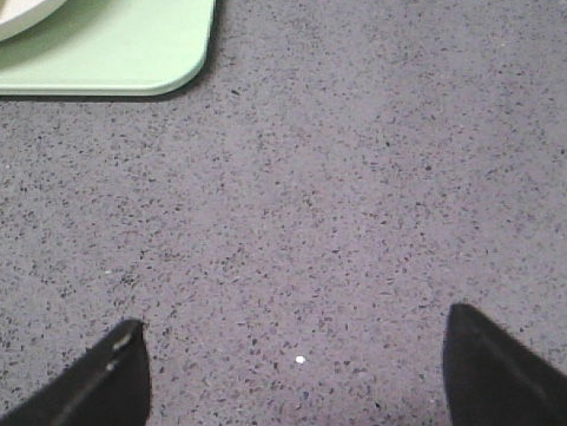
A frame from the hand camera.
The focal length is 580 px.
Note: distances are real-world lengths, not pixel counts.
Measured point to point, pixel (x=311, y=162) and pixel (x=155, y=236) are 9 centimeters apart.
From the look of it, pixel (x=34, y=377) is 27 centimeters from the camera.
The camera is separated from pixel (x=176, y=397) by 26 centimeters.
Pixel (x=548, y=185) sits 30 centimeters from the camera.
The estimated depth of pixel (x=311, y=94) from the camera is 35 centimeters.
